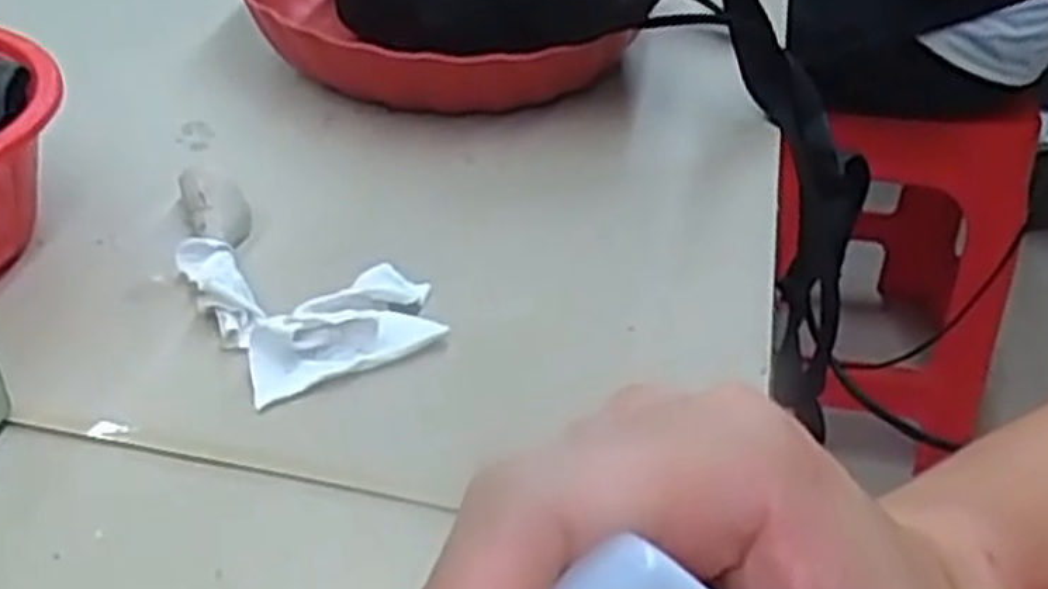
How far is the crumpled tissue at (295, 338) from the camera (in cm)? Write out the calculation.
Opposite edges: (175, 251), (446, 333)
Actual size: about 11.8 cm
Size in pixels = sqrt((446 - 175)^2 + (333 - 251)^2) = 283 px
Focal length: about 1110 px
Distance from the camera = focal length * actual size / size in pixels = 1110 * 11.8 / 283 = 46.3 cm
